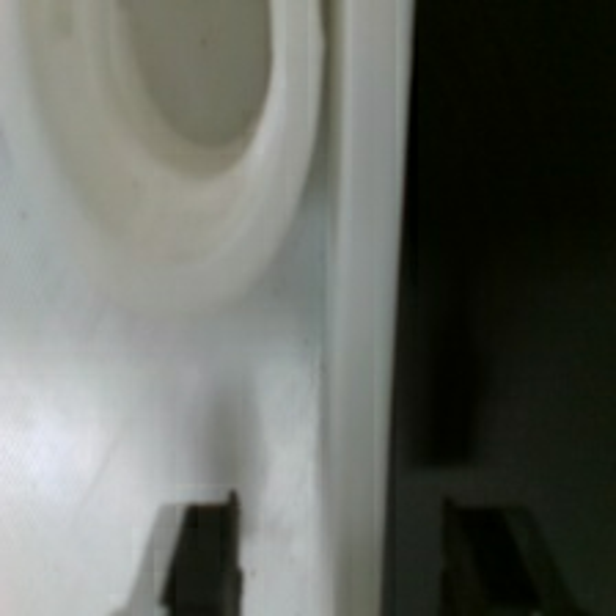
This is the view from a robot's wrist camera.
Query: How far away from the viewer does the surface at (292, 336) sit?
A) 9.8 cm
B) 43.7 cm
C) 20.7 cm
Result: A
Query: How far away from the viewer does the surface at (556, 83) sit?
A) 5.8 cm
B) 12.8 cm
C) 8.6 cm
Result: C
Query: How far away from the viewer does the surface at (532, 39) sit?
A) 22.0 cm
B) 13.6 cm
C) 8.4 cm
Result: C
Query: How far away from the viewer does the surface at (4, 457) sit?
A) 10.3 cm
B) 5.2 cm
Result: A
